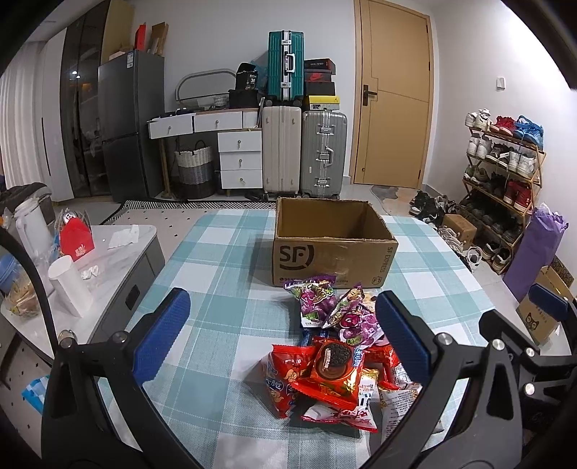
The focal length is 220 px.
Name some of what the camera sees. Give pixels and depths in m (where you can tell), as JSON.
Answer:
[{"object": "red cookie packet", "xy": [334, 372], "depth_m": 0.193}, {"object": "shoe rack", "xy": [505, 170]}, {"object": "low side table", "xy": [108, 253], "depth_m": 0.617}]

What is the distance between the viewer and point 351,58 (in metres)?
1.738

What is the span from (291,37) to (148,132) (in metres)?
1.539

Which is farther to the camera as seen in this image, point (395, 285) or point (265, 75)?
point (265, 75)

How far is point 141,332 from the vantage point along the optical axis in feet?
0.209

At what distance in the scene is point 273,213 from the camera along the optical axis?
68.6 centimetres

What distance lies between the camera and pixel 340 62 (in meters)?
1.766

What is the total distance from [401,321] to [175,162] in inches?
92.39

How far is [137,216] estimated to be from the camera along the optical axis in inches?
65.48

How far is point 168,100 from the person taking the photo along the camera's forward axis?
1.877 meters

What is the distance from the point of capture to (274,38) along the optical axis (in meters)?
1.312

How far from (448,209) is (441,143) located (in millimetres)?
980

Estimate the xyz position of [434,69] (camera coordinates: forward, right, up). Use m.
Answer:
(1.689, 1.835, 1.909)

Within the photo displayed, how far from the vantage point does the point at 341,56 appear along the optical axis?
1735 millimetres

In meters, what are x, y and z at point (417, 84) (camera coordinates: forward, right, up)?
(1.824, 1.562, 1.646)

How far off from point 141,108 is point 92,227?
1363 millimetres

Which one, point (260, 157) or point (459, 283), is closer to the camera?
point (459, 283)
